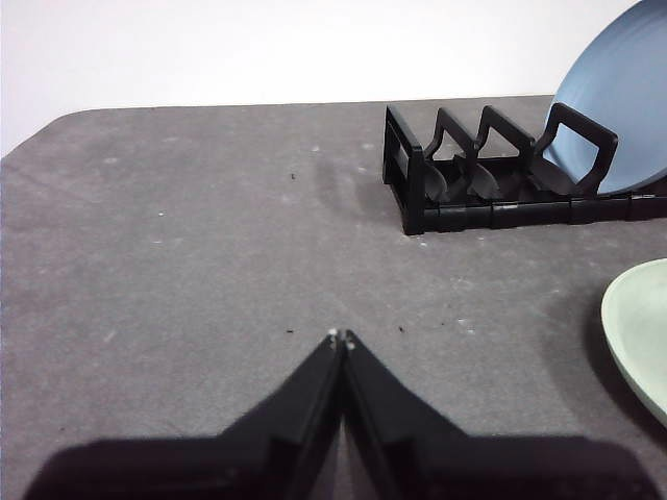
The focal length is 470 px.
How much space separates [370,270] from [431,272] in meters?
0.05

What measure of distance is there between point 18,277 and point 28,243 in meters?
0.05

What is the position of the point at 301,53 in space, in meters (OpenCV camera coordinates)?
(-0.061, -0.299, 0.717)

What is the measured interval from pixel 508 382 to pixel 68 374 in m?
0.25

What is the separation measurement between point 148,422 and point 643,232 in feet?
1.34

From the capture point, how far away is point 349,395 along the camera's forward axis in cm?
10.4

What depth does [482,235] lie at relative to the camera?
408 millimetres

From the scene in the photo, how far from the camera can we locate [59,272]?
0.36 m

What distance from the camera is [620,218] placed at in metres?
0.43

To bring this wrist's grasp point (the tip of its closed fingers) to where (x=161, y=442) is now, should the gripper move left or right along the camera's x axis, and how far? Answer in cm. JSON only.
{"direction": "left", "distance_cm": 2.2}

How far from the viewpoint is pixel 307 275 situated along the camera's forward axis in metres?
0.36

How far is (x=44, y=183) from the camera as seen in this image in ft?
1.64

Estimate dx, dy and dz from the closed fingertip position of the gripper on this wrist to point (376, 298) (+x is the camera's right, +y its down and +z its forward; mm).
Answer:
(25, 7, 203)

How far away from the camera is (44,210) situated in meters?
0.45

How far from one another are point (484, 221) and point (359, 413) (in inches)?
13.71

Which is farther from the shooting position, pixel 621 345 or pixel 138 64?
pixel 138 64

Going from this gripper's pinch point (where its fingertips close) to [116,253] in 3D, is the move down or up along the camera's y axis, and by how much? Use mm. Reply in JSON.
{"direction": "up", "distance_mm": 25}

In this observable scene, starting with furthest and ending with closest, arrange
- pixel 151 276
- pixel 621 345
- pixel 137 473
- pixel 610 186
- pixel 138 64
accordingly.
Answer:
1. pixel 138 64
2. pixel 610 186
3. pixel 151 276
4. pixel 621 345
5. pixel 137 473

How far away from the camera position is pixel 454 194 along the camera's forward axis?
0.41m

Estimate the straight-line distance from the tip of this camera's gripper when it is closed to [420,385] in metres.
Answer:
0.15

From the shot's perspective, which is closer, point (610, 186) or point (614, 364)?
point (614, 364)

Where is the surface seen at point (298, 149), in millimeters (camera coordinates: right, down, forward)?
(-53, -125, 579)

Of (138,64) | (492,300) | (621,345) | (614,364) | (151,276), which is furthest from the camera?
(138,64)

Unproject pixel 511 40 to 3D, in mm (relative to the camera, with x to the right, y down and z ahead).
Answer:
(260, -324, 731)

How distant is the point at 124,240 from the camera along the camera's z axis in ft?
1.32

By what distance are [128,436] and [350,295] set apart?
16.3 centimetres
